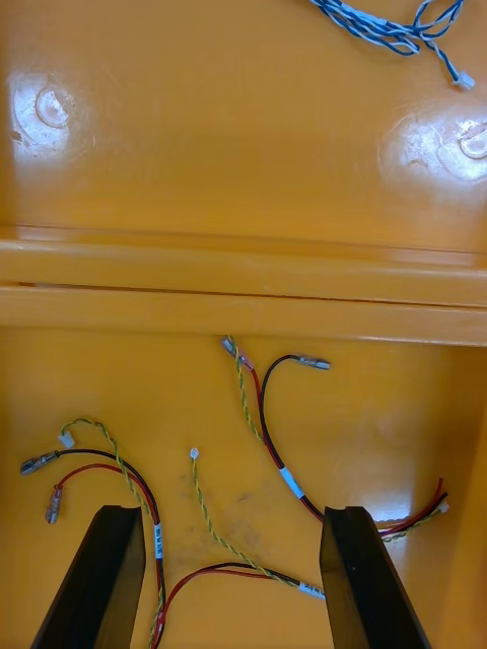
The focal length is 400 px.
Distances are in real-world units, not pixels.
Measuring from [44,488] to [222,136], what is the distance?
217mm

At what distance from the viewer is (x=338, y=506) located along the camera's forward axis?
240 millimetres

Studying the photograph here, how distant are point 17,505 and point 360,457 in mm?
203

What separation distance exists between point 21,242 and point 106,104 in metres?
0.090

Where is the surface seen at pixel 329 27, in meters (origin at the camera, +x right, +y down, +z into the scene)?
(0.044, -0.138, 0.183)

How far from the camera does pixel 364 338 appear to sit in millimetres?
152

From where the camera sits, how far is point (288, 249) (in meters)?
0.195

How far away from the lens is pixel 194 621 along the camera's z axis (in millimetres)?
255

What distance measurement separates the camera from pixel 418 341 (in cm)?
15.3

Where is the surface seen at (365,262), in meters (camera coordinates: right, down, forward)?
(0.049, -0.023, 0.148)

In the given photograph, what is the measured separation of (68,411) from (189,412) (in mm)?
67

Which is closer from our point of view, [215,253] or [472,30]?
[215,253]

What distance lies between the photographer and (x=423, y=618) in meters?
0.263

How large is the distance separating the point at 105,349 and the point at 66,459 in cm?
7.0

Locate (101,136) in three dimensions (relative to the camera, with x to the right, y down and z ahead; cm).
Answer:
(-6.4, -9.0, 19.1)

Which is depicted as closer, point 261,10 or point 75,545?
point 261,10

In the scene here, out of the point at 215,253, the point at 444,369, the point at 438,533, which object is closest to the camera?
the point at 215,253

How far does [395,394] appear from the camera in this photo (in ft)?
0.740

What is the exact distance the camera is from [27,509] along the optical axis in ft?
0.763

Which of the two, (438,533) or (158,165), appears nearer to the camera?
(158,165)

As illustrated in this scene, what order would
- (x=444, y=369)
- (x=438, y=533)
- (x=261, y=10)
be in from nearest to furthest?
1. (x=261, y=10)
2. (x=444, y=369)
3. (x=438, y=533)

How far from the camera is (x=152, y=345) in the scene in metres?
0.214

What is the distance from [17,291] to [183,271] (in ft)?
0.196
